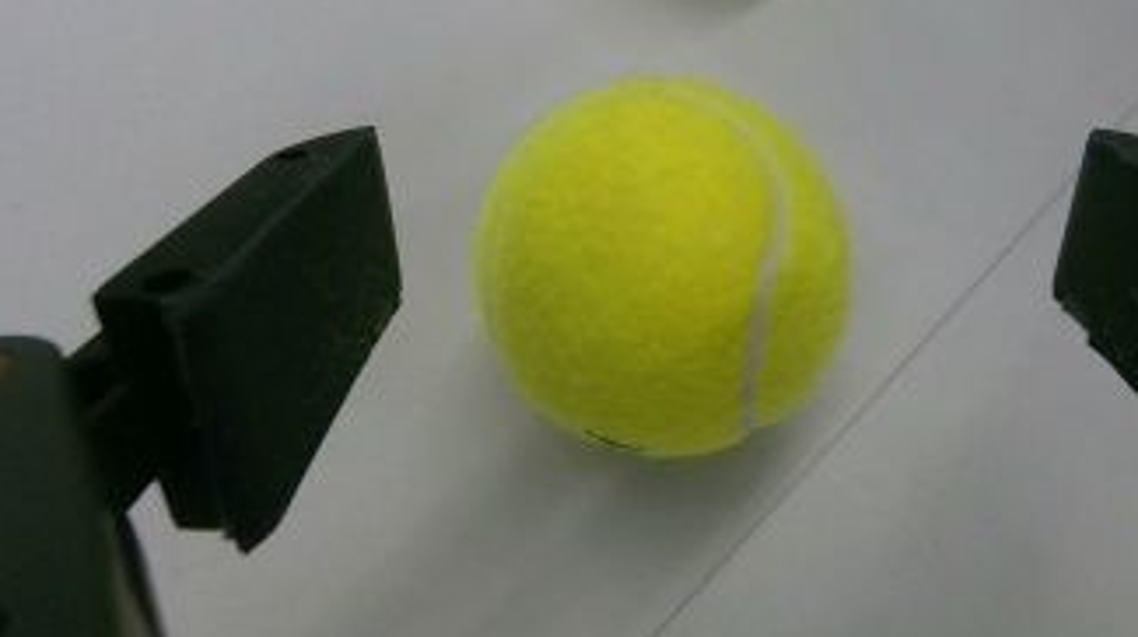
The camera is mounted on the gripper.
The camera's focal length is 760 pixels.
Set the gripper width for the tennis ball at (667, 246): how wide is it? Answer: about 5.8 cm
